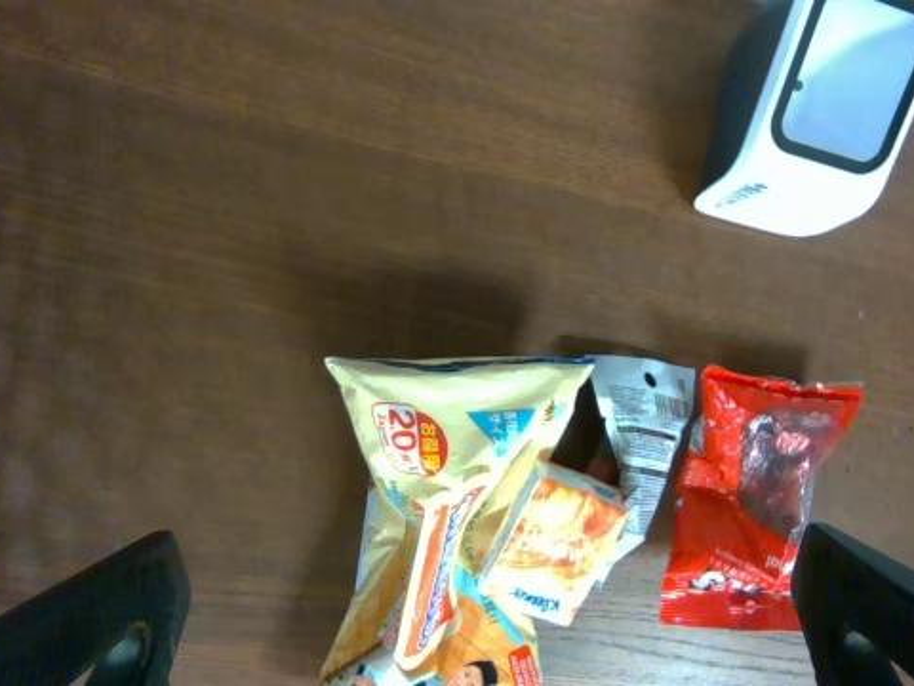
If the gripper closed right now aiming at the white barcode scanner, on which side of the white barcode scanner, from the camera's view, would the gripper close, left or right? left
If you cut the photo in half but wanted to keep the white barcode scanner, which half would you throw away, left or right? left
